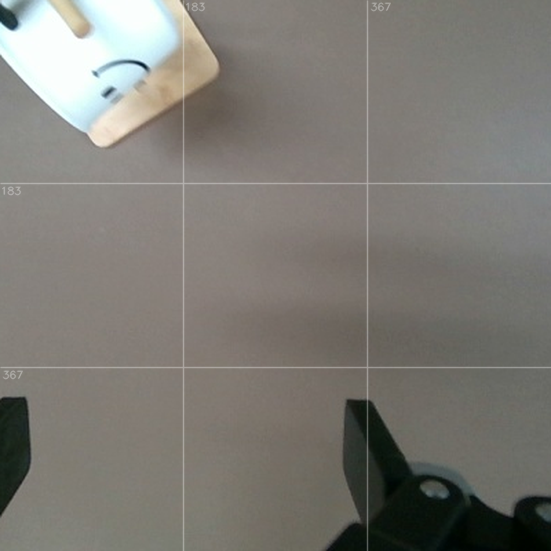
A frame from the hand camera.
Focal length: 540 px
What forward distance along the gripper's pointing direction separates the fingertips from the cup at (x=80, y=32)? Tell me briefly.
10.3 cm forward.
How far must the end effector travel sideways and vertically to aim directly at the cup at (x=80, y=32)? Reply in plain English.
5.7 cm left and 14.7 cm up to line up with the cup at (x=80, y=32).
